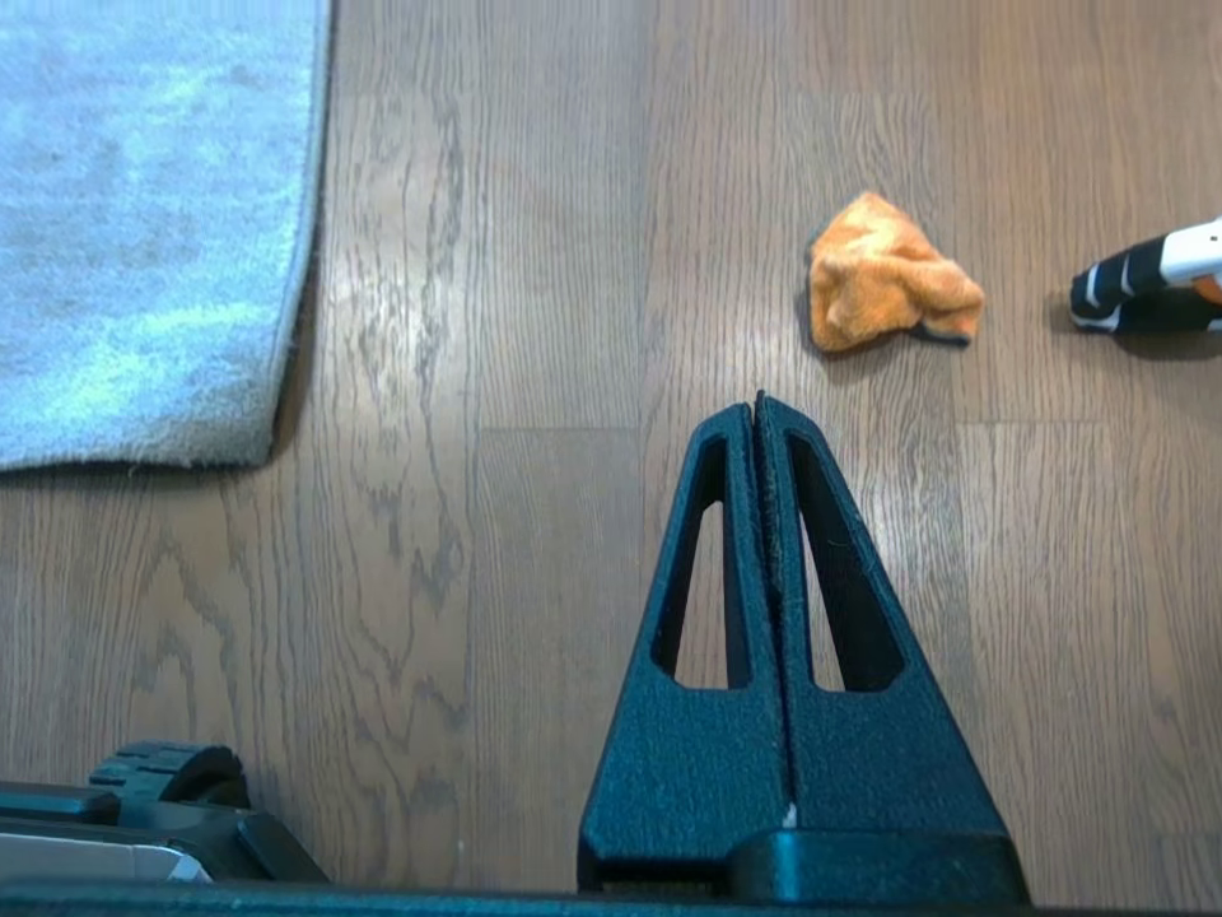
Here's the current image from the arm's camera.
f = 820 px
**How wide should I open the fingers to get around the cloth, in centimetres? No need to be exact.**
About 12 centimetres

